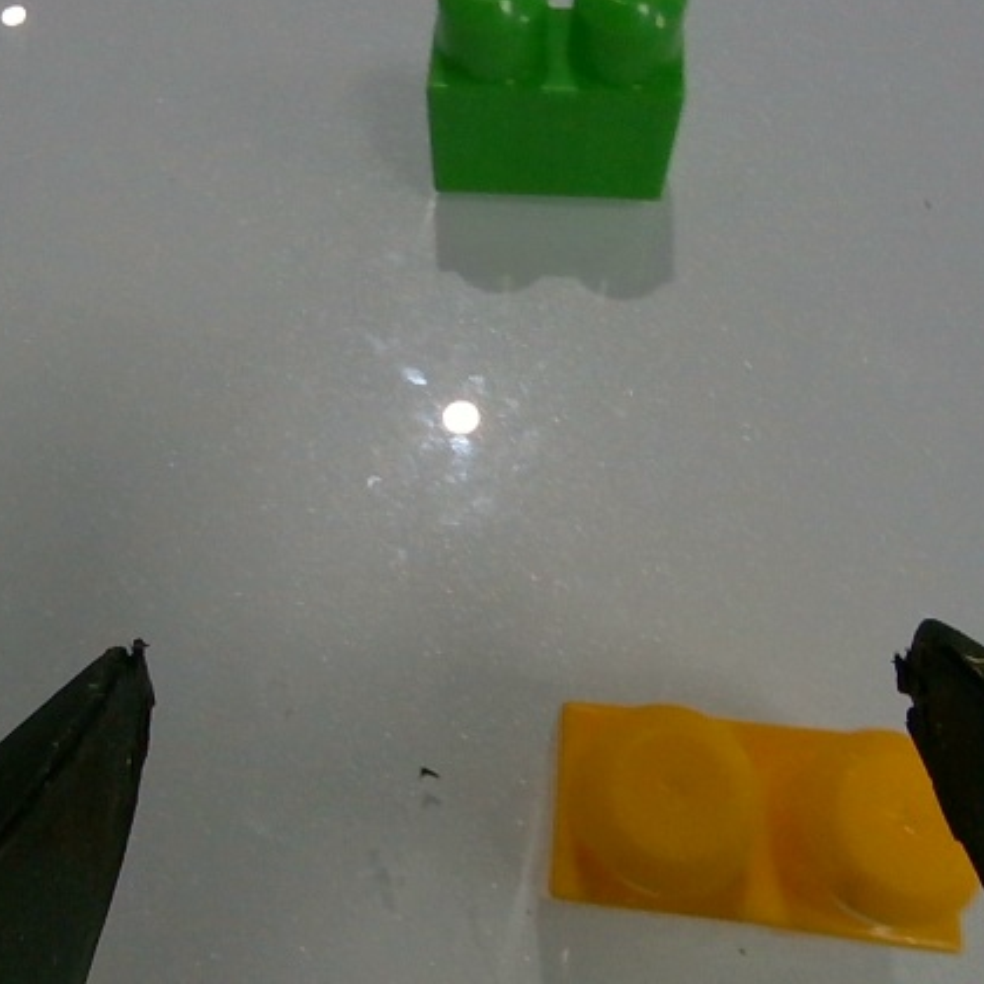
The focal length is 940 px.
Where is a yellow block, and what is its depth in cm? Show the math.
Location: (755, 823)
Opposite edges: (753, 924), (778, 724)
Apparent span = sqrt((778 - 753)^2 + (924 - 724)^2) = 202 px
Physical span: about 3.0 cm
Distance from the camera = focal length * physical span / apparent span = 940 * 3.0 / 202 = 14.0 cm
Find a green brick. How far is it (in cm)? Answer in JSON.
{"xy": [558, 78], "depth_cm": 22.3}
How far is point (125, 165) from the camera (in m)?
0.278
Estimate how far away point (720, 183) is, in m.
0.260
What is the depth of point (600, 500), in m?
0.219
